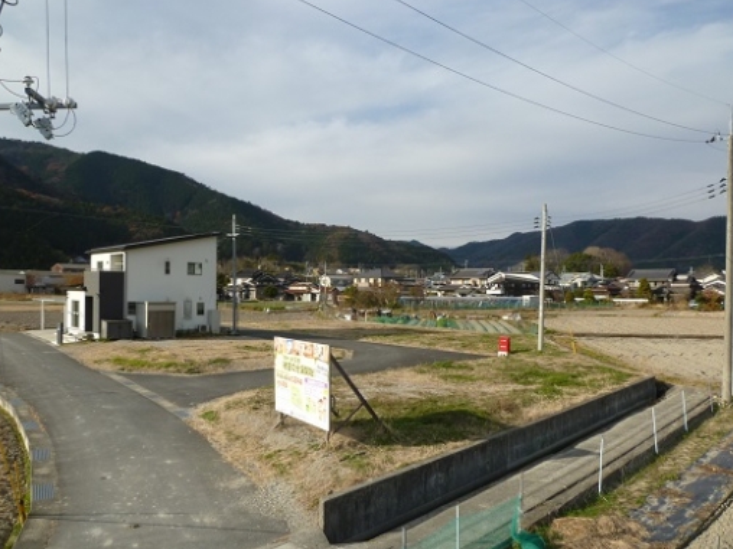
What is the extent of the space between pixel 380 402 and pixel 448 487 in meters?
4.49

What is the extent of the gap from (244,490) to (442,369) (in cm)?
1229

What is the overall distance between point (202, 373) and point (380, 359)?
773cm

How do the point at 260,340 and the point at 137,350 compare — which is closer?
the point at 137,350

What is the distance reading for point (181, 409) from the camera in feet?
44.3

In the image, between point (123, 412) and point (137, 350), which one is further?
point (137, 350)

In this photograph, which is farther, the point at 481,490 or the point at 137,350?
the point at 137,350

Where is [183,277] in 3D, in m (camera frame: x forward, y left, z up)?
(29.83, 9.80, -0.16)

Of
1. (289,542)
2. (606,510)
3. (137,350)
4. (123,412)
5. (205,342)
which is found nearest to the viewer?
(289,542)

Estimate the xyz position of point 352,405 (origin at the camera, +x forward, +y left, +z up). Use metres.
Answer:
(13.17, 0.33, -3.10)

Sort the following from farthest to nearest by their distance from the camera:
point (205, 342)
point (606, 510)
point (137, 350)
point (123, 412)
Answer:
point (205, 342), point (137, 350), point (123, 412), point (606, 510)

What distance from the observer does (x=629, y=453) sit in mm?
12072

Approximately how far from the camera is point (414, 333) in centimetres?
3548

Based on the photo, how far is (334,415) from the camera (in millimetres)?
11590

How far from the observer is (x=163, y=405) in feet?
45.5

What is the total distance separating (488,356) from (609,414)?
9.41 m

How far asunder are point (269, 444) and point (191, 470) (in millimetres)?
1603

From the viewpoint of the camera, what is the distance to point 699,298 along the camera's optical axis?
68210mm

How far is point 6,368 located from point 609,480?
18350 millimetres

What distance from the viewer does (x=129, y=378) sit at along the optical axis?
17.4 m

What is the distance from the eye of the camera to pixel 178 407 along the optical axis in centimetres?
1377

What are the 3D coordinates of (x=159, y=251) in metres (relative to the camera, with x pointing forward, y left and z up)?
(28.60, 10.66, 1.18)

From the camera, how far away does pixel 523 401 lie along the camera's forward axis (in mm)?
14376
